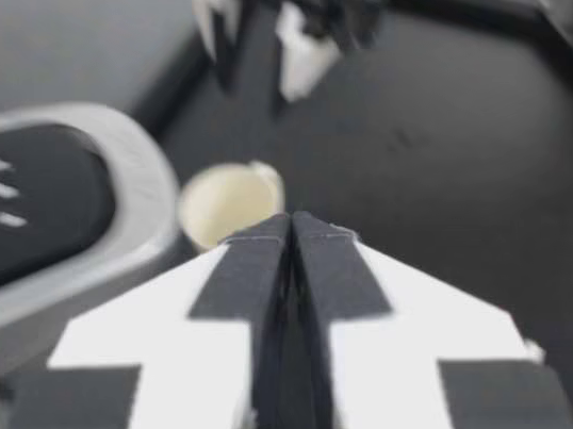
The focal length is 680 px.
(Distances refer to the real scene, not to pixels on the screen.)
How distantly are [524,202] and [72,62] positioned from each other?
15.84 inches

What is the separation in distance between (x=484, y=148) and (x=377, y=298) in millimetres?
554

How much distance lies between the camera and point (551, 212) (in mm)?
557

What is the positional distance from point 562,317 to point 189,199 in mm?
296

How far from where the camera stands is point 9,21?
0.507 meters

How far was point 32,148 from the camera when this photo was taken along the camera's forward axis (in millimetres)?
286

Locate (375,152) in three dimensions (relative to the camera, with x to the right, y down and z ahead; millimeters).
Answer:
(80, -56, 613)

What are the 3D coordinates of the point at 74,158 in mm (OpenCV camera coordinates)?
(-89, -24, 285)

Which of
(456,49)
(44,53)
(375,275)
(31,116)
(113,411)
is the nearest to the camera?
(113,411)

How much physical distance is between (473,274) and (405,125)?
162 mm

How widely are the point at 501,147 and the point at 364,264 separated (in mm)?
544

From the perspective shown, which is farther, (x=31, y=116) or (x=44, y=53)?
(x=44, y=53)

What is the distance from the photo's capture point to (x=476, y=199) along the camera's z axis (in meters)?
0.572

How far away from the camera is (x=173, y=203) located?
0.283 meters

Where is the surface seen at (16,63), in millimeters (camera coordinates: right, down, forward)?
(-210, -118, 529)

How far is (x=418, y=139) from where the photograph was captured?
61.4cm

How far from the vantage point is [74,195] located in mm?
273

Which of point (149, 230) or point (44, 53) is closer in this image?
point (149, 230)

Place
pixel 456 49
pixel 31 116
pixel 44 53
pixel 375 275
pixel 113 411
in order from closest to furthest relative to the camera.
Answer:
pixel 113 411 < pixel 375 275 < pixel 31 116 < pixel 44 53 < pixel 456 49

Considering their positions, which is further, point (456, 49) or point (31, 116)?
point (456, 49)

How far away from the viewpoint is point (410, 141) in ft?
2.017

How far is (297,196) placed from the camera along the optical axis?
0.600 meters

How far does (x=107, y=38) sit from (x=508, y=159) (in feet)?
1.229
